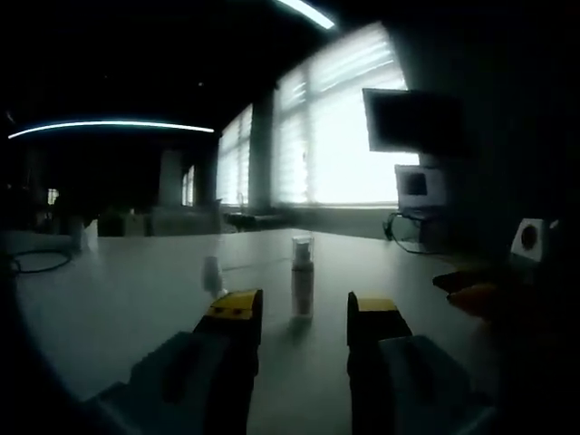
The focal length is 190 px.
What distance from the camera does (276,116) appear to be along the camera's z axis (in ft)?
7.85

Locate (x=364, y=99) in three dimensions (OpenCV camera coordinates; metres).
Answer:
(0.367, -0.577, 0.851)

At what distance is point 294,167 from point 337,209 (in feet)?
2.52

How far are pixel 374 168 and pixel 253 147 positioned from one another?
2.02 m

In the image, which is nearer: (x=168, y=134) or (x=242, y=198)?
(x=242, y=198)

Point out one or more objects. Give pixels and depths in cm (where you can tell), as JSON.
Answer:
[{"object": "pump bottle", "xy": [302, 288], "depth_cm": 23.4}, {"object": "white table", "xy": [118, 299]}, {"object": "dark monitor", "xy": [410, 120], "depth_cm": 78.6}]

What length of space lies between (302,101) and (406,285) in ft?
7.27

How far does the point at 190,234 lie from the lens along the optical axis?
1.00 metres

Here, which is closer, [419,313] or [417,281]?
[419,313]

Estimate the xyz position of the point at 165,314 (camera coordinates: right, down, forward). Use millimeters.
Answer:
(-195, 159, 207)

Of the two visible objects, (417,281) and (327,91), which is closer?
(417,281)

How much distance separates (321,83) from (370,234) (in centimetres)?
164.0

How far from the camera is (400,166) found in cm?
87.8

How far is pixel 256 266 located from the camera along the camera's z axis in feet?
1.62

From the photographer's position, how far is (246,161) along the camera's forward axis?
3.03 metres

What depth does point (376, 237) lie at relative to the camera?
1347mm

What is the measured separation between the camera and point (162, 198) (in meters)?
3.94

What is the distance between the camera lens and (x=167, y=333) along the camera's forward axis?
0.17 meters
